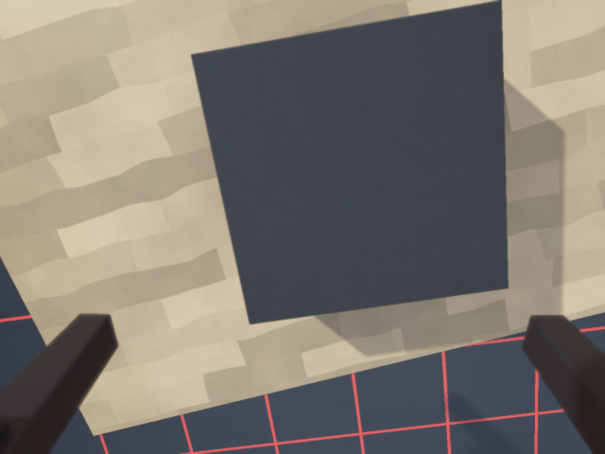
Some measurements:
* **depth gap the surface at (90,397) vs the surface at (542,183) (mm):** 35
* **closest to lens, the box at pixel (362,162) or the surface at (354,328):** box at pixel (362,162)
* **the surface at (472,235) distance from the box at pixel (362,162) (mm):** 48
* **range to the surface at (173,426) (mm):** 233
